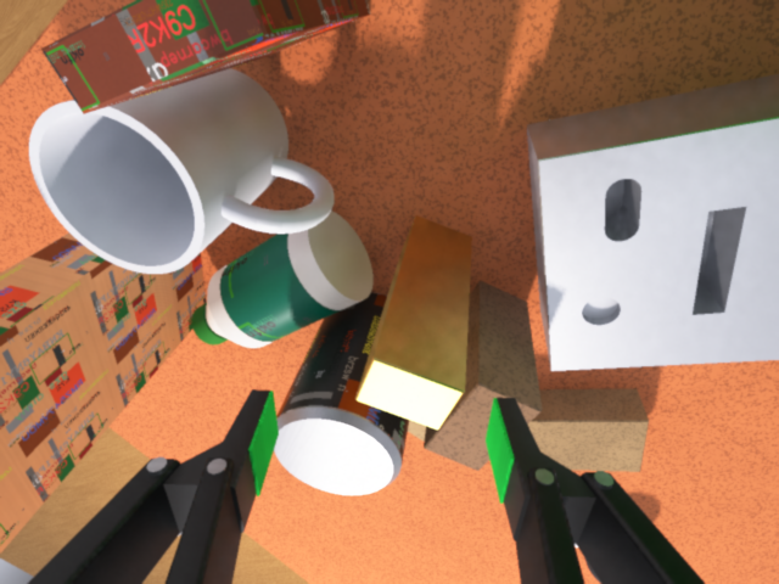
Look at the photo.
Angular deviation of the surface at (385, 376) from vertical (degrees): 90°
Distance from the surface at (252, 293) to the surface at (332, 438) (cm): 9.3 centimetres
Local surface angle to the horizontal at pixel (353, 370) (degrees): 90°
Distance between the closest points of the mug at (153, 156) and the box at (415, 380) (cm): 4.3 centimetres
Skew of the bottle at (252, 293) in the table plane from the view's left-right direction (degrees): 34°
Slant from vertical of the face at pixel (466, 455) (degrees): 90°
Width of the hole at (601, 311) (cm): 1.7 centimetres
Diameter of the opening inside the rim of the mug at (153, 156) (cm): 6.5 centimetres
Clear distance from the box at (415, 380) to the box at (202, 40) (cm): 10.5 centimetres
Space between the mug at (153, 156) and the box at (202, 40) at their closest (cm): 0.8 centimetres
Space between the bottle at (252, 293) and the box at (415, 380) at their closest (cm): 2.0 centimetres
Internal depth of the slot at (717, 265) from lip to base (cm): 2.5 centimetres
